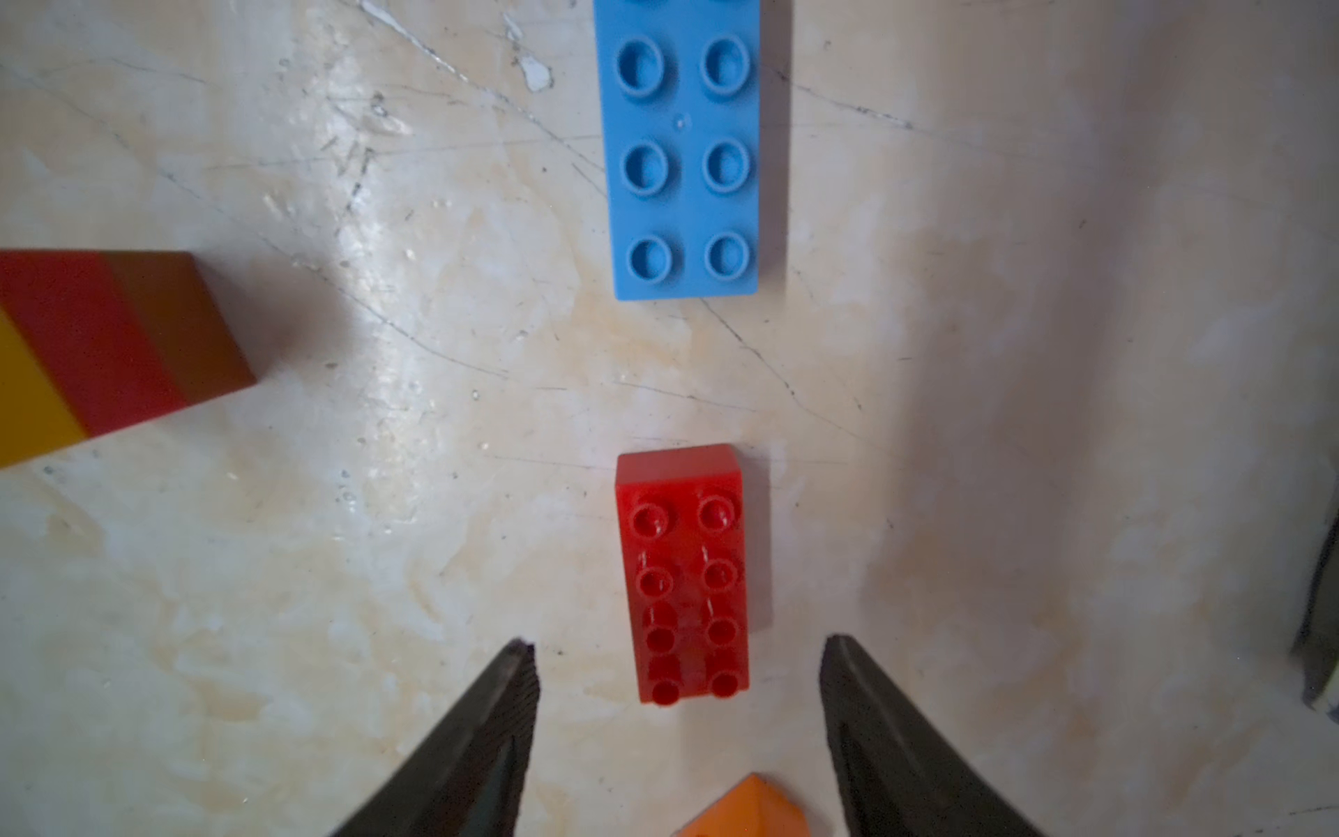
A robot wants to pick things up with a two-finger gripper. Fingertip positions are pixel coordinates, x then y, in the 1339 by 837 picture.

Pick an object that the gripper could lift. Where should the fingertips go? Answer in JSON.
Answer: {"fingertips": [[590, 567], [771, 545]]}

